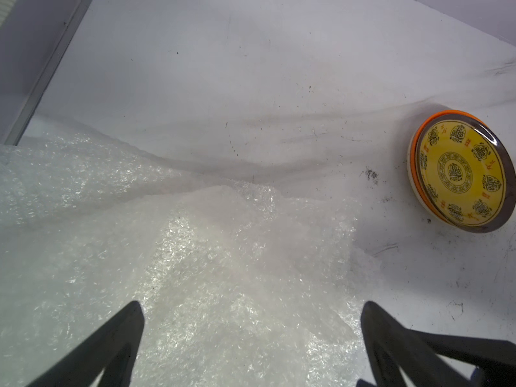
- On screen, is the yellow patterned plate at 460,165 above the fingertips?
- Yes.
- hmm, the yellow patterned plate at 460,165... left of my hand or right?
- From what I can see, right.
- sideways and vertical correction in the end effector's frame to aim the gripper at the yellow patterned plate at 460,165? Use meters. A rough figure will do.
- Go 0.29 m to the right and 0.02 m down.
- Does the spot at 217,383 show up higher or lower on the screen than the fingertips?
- The spot at 217,383 is lower in the picture.
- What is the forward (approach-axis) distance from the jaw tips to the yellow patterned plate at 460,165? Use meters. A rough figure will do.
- Approximately 0.22 m.
